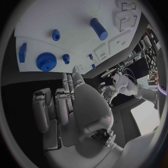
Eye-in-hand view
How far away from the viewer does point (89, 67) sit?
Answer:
about 12.1 inches
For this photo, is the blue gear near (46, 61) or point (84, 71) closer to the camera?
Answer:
the blue gear near (46, 61)
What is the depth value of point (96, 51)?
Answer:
about 6.3 inches
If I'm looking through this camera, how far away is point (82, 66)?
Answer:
about 9.7 inches
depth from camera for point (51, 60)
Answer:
about 4.2 inches
